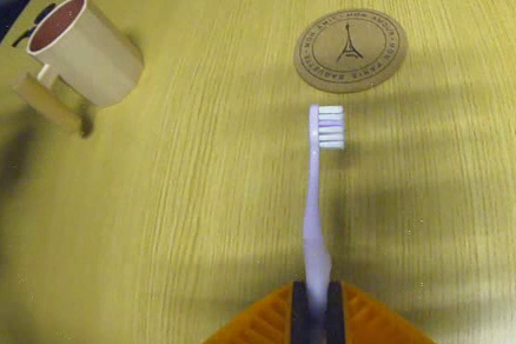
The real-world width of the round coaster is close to 0.09 metres.
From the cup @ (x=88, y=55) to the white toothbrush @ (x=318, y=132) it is 0.24 metres.
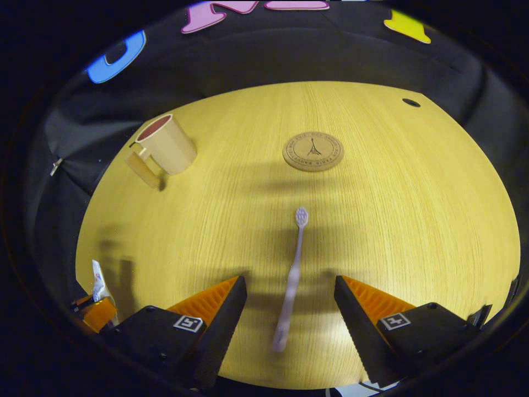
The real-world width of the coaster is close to 0.09 metres.
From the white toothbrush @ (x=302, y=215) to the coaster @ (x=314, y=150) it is 0.12 metres.
